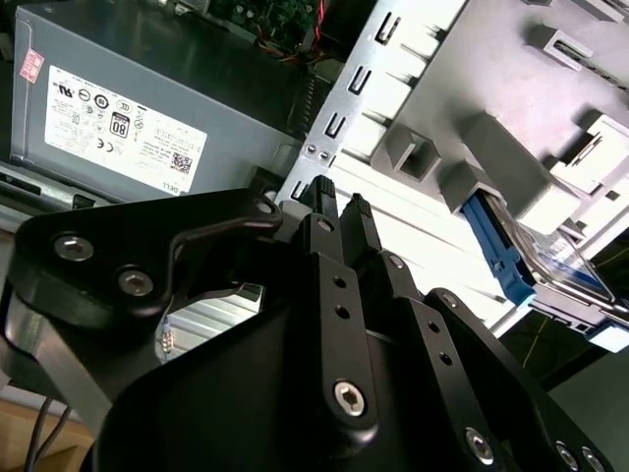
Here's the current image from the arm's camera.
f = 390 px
Range to the spot at (43,79)? Round it. Don't use digits. Answer: Eighteen centimetres
Give me the range from the camera to the spot at (223,454). Round it. Don't use digits. Answer: Six centimetres
Say the depth of the spot at (263,167). Round it. Don't use digits. Answer: Twenty centimetres
Say which is more distant from the camera: the spot at (628,380) or the spot at (274,154). Answer: The spot at (628,380)
Which of the two, the spot at (433,25) or the spot at (585,240), is further from the camera? Answer: The spot at (585,240)
How far is the spot at (43,79) located from the spot at (274,154)? Round it. Don't use digits. Answer: Twelve centimetres
What is the direct line distance between the spot at (433,25) and the spot at (223,454)? Round it. Don't use digits. Answer: Thirty-three centimetres
